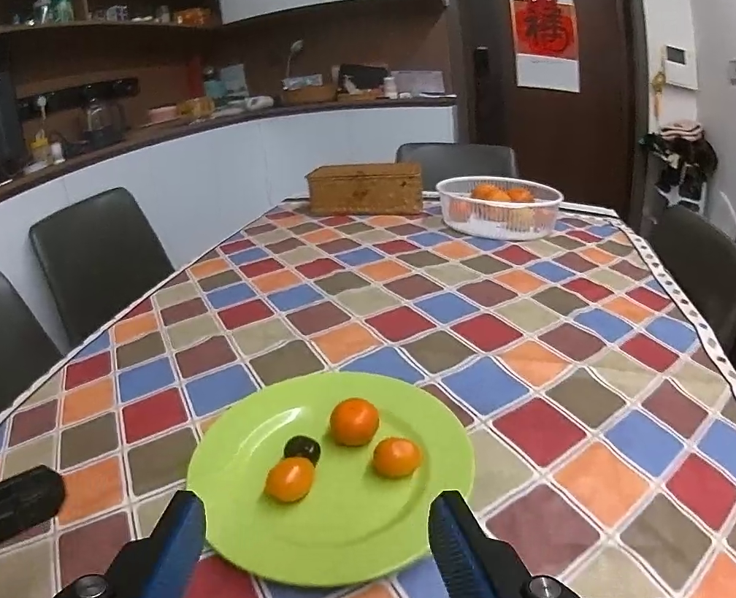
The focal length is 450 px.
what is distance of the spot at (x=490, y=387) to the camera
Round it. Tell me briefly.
About 43 cm from the camera.
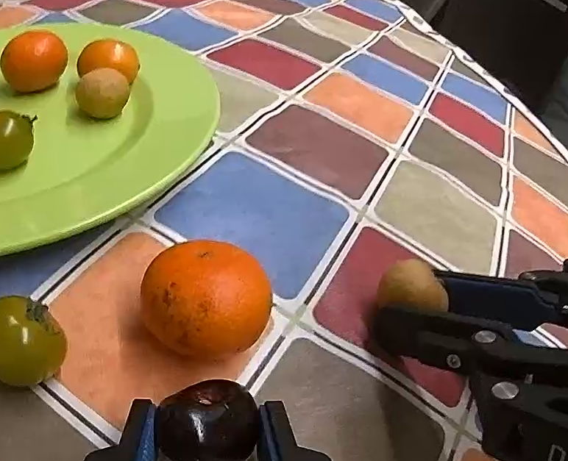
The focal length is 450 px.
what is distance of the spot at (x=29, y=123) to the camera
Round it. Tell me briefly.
About 18 cm from the camera.
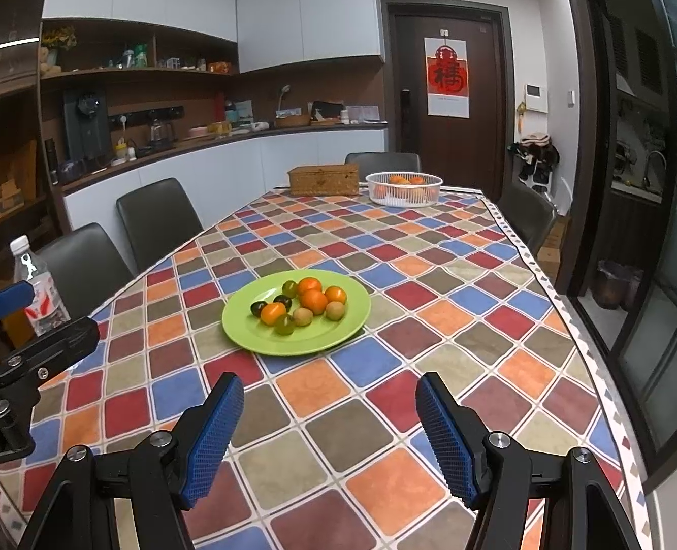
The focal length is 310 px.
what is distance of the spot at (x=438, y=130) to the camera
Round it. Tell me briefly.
About 223 cm from the camera.
